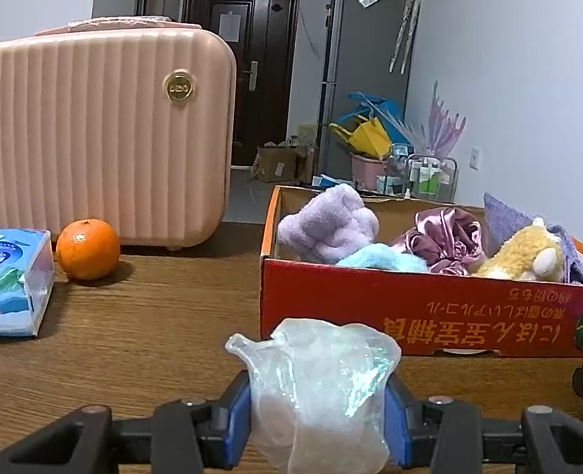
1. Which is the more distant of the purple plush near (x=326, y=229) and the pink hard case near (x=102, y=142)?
pink hard case
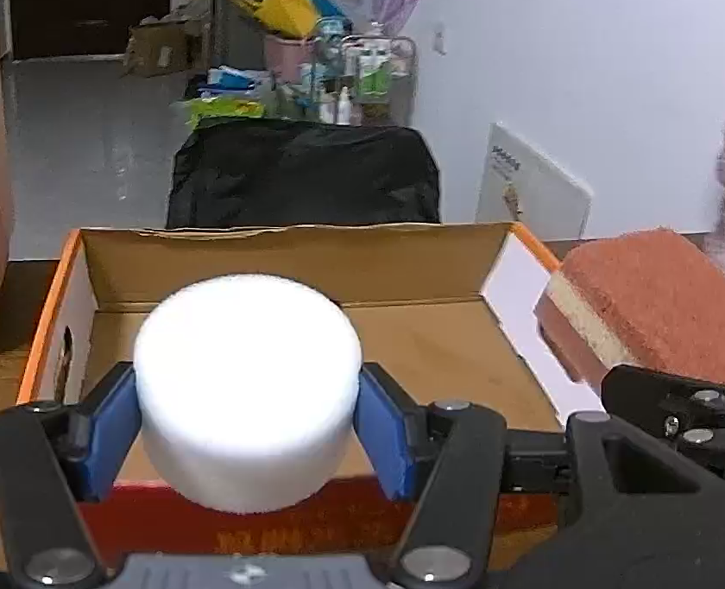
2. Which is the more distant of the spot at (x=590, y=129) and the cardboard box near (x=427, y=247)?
spot at (x=590, y=129)
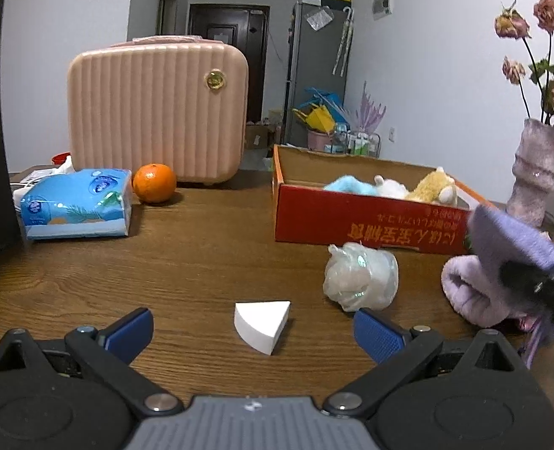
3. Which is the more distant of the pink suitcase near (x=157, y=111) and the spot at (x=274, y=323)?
pink suitcase near (x=157, y=111)
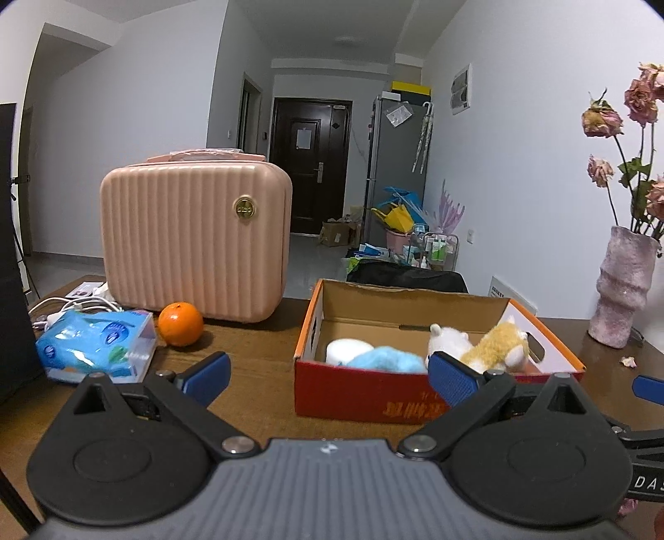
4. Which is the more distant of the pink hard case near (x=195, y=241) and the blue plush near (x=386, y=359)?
pink hard case
